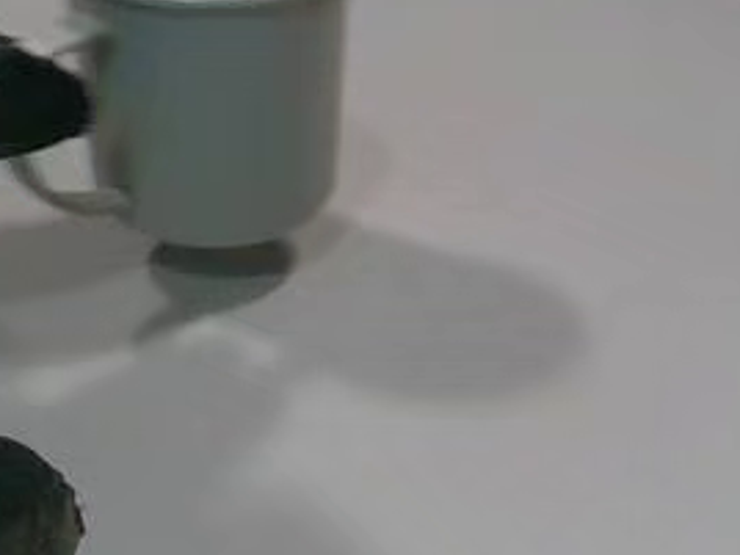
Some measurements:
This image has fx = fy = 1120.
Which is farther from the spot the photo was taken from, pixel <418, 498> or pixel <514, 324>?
pixel <514, 324>
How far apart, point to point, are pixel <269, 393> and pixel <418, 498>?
6.2 cm
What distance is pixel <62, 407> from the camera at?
32.1 cm
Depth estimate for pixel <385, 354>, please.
34.6 cm
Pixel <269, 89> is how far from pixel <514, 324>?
10.7 cm
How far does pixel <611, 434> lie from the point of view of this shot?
31.3 cm
